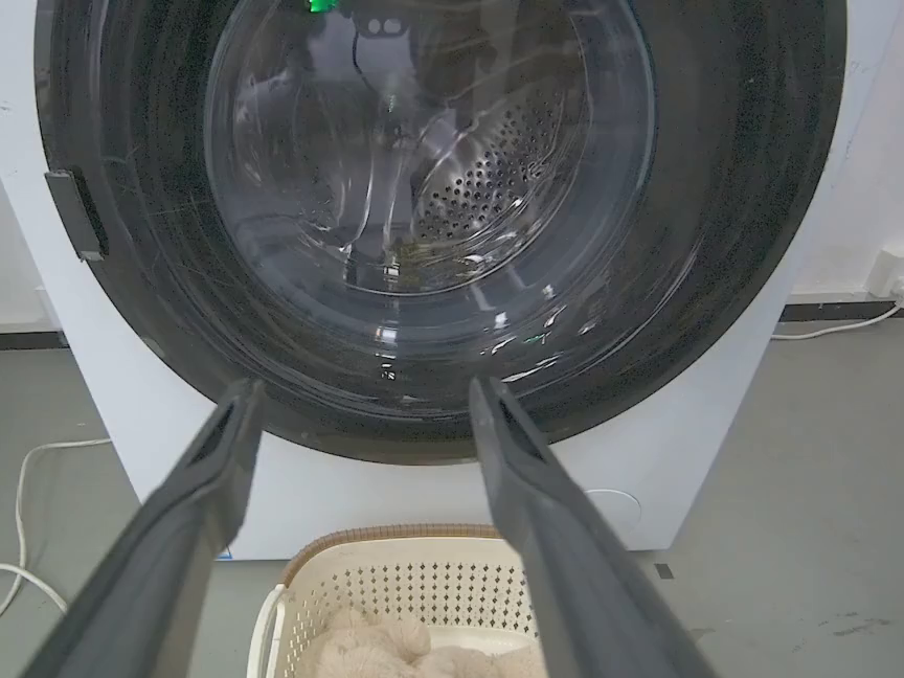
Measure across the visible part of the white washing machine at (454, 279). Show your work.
True size ~ 59.7 cm
Edges: (43, 279), (792, 279)
Size in the image = 792 - 43 = 749 px
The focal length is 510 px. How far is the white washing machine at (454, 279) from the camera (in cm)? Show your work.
Depth = focal length * true size / size in the image = 510 * 59.7 / 749 = 40.7 cm
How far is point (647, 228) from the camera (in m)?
0.360
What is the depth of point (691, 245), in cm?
34.4
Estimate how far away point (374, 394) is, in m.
0.427
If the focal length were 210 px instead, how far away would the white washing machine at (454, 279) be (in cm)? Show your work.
Depth = focal length * true size / size in the image = 210 * 59.7 / 749 = 16.7 cm
